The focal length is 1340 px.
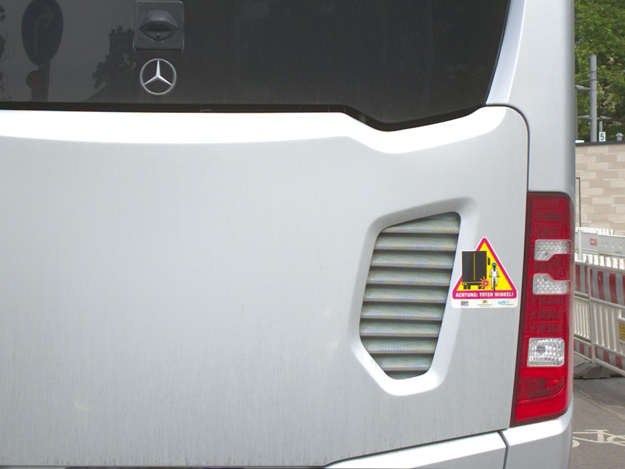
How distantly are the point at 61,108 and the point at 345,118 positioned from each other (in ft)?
2.64

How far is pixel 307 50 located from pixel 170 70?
396mm

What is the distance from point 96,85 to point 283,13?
57cm

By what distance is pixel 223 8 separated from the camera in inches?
151

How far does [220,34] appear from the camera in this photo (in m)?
3.83

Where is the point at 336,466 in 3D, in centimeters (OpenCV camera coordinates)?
(7, 66, 382)

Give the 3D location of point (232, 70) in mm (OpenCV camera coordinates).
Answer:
(-228, -461, 3797)

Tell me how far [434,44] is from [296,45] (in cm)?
39

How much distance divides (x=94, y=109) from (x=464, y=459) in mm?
1459

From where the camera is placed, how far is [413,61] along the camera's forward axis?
3846 mm

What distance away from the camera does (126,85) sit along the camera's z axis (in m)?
3.80

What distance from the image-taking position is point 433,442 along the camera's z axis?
12.7 ft

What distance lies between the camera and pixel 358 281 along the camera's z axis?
3.80 m

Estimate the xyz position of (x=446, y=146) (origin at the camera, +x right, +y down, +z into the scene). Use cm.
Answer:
(39, -25, 388)

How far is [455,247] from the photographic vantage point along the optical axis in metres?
3.87

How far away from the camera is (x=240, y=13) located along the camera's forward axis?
3791mm

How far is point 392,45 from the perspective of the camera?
384cm

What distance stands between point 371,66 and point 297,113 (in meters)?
0.25
